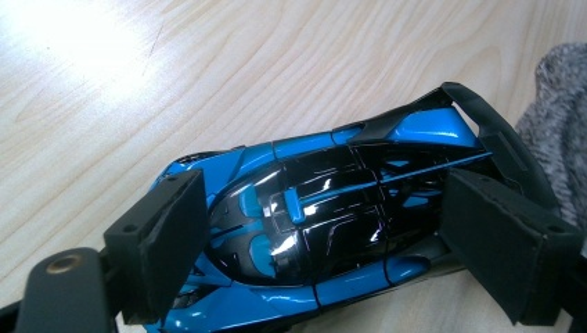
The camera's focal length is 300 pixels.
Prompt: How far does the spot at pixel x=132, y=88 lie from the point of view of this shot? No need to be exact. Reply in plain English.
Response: The range from the camera to the spot at pixel x=132, y=88 is 16 centimetres.

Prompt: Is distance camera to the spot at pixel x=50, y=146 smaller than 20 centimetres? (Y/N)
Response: Y

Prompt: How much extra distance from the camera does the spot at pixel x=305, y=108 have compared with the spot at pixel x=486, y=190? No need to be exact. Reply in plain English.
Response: Taking the spot at pixel x=486, y=190 as the reference, the spot at pixel x=305, y=108 is farther away by 8 centimetres.

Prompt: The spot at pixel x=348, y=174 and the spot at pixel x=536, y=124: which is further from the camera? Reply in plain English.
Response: Of the spot at pixel x=348, y=174 and the spot at pixel x=536, y=124, the camera is farther from the spot at pixel x=536, y=124.

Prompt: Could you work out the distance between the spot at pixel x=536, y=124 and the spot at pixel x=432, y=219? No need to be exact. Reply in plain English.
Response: The actual distance between the spot at pixel x=536, y=124 and the spot at pixel x=432, y=219 is close to 10 centimetres.

